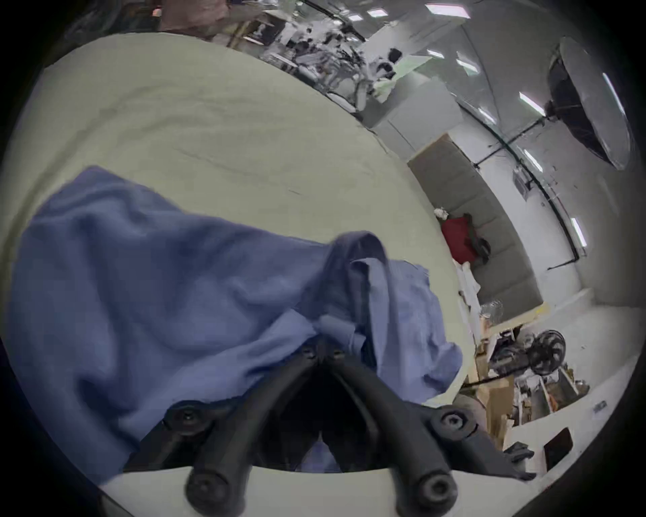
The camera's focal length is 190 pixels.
How far off is pixel (413, 131) from whoever took this picture? around 8.2 ft
Am I right that pixel (422, 157) is closer to the camera than pixel (406, 157), or not? yes
Is the gap between the camera and pixel (475, 199) smaller than 5 ft? yes
From the camera's viewpoint, is pixel (435, 106) closer in than pixel (388, 102)? yes
Please estimate how far pixel (406, 157) lies from pixel (388, 102). around 3.4 ft
In this picture, how far from the camera is pixel (427, 161)? around 3.2 ft
distance from pixel (427, 161) to pixel (435, 106)? around 7.8 ft
